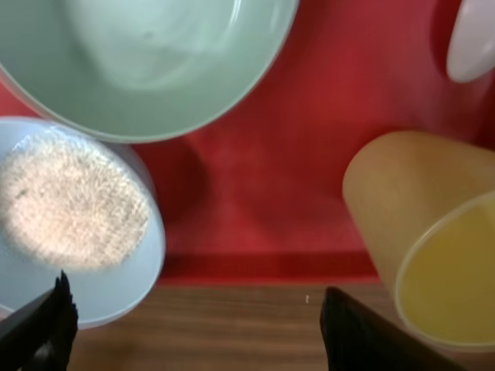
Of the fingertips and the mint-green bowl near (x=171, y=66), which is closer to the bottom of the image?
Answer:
The fingertips are nearer the bottom of the image than the mint-green bowl near (x=171, y=66).
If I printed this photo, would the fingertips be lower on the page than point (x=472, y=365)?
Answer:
No.
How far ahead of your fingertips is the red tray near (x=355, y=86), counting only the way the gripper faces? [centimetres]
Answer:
10.5 cm or so.
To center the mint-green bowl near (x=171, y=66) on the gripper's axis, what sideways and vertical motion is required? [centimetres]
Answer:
Shift 1.3 cm to the left and 5.2 cm up.
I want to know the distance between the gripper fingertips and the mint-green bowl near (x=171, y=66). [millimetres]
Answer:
Something like 120 mm.
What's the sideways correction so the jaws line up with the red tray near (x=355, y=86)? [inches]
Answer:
Best guess: 3.2 in to the right.
